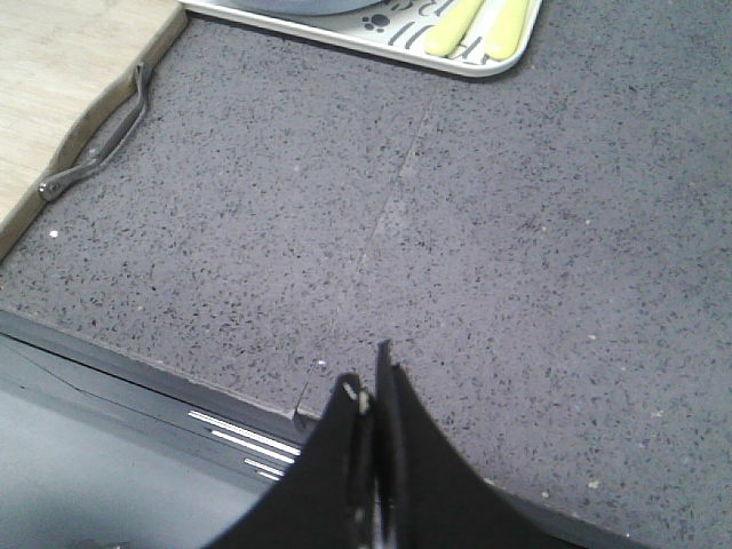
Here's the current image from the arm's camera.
Measure the straight-line distance from the surface at (400, 28) to the surface at (603, 422). I need it in millimetres.
Answer:
291 mm.
Measure the straight-line distance from the surface at (494, 287) to the surface at (137, 241). I need it in millimetres.
Answer:
204 mm.
Measure the straight-line distance from the surface at (507, 209) to the surface at (719, 101). I need it in millimetres.
Answer:
166 mm.
Checking: how far is the surface at (400, 28) from my camera right now, in millimetres?
Answer:
404 mm.
Compute the depth difference, the surface at (507, 209) minus the surface at (603, 422). I need it in millimetres.
Answer:
61 mm.
In this photo, does the surface at (719, 101) lie less than 600 mm from the point the shot was taken from? (yes/no)
Answer:
Yes.
